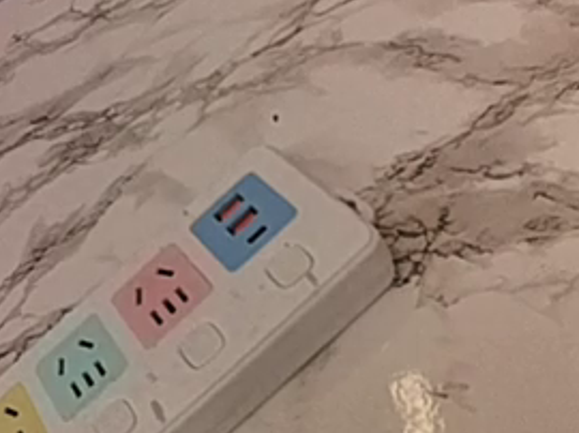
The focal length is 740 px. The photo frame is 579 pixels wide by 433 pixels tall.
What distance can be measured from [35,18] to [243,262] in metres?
0.346

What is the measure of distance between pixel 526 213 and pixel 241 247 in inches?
4.28

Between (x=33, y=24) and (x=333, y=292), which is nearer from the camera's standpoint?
(x=333, y=292)

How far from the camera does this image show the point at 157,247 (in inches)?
11.49

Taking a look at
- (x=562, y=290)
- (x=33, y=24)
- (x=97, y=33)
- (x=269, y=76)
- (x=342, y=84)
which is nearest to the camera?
(x=562, y=290)

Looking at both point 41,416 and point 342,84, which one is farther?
point 342,84

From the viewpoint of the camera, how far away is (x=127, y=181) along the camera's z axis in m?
0.369

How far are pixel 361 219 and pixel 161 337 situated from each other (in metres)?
0.084

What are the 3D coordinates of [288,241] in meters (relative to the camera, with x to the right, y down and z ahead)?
(0.000, 0.009, 0.269)

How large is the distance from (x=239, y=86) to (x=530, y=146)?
157 millimetres

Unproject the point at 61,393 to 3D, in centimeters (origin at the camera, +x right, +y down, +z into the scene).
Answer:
(-8.7, 6.7, 26.7)

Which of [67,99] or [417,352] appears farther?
[67,99]

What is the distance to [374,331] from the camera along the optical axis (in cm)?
26.9

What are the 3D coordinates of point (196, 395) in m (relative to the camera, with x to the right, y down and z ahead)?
(-0.032, 0.061, 0.246)

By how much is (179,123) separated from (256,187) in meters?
0.106

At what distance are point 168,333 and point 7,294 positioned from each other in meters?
0.135

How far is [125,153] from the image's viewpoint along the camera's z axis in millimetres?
382

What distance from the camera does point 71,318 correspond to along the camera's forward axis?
11.32 inches

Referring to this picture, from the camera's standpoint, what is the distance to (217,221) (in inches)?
11.29

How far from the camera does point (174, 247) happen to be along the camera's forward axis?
0.945ft

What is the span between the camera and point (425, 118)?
31.8 cm

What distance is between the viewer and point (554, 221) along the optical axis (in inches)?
10.45

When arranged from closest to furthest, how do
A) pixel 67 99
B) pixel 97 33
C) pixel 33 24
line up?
1. pixel 67 99
2. pixel 97 33
3. pixel 33 24
